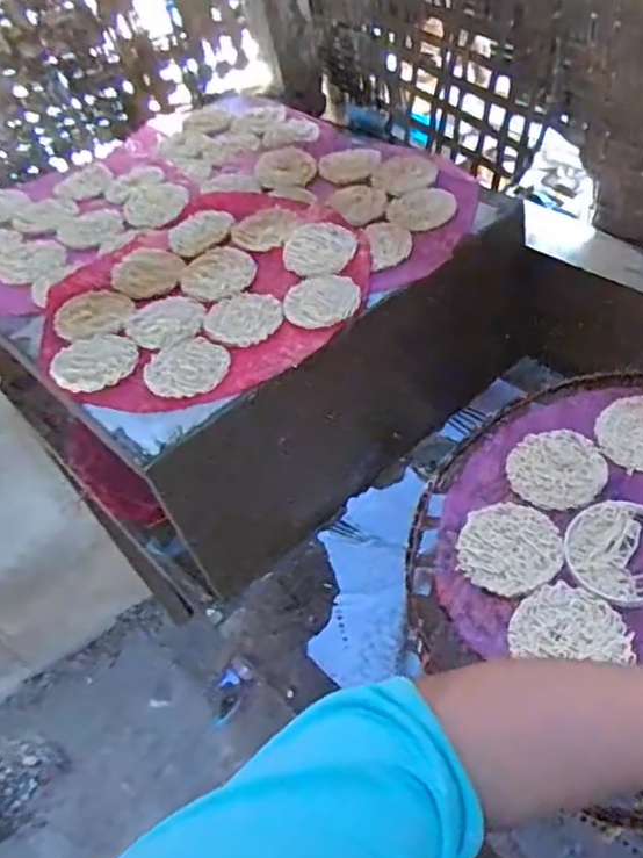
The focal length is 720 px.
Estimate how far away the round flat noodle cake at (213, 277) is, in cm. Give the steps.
Endpoints: (180, 288), (254, 261)
True span ≈ 8.8 cm
Apparent span = √((254 - 180)² + (288 - 261)²) = 79 px
Distance from the camera = focal length × true span / apparent span = 720 × 8.8 / 79 = 80.2 cm
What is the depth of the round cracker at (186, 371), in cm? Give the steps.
Endpoints: (143, 381), (231, 354)
True span ≈ 8.8 cm
Apparent span = √((231 - 143)² + (381 - 354)²) = 92 px
Distance from the camera = focal length × true span / apparent span = 720 × 8.8 / 92 = 68.9 cm
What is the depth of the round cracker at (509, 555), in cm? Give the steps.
Endpoints: (455, 548), (562, 548)
True span ≈ 8.3 cm
Apparent span = 562 - 455 = 107 px
Distance from the camera = focal length × true span / apparent span = 720 × 8.3 / 107 = 55.9 cm
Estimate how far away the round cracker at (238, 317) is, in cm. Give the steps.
Endpoints: (205, 332), (282, 306)
True span ≈ 8.4 cm
Apparent span = √((282 - 205)² + (332 - 306)²) = 81 px
Distance from the camera = focal length × true span / apparent span = 720 × 8.4 / 81 = 74.7 cm
